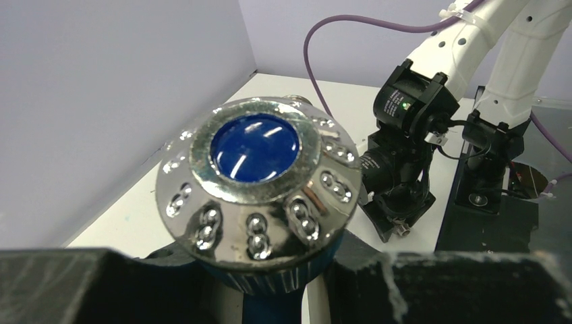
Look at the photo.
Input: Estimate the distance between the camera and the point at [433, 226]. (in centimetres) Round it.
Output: 51
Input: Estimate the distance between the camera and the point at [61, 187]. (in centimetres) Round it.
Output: 64
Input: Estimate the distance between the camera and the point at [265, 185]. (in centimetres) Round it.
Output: 6
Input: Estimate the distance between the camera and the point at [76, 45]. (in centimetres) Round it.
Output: 60
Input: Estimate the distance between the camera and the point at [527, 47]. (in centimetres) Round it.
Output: 38
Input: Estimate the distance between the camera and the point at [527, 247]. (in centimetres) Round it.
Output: 46
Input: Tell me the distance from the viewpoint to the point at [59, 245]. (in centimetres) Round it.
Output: 66
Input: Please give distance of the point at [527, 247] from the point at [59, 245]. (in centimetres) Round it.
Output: 92
